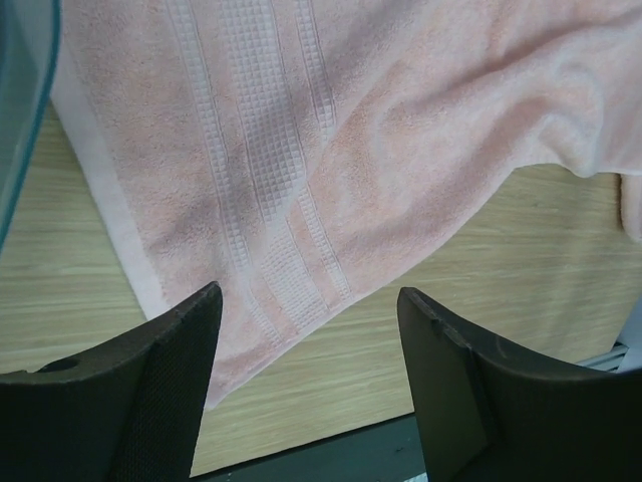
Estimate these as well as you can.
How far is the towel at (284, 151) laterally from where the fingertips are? 0.7 in to the left
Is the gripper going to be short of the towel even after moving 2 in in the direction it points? yep
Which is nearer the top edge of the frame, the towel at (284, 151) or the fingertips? the towel at (284, 151)
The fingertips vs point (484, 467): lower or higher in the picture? higher
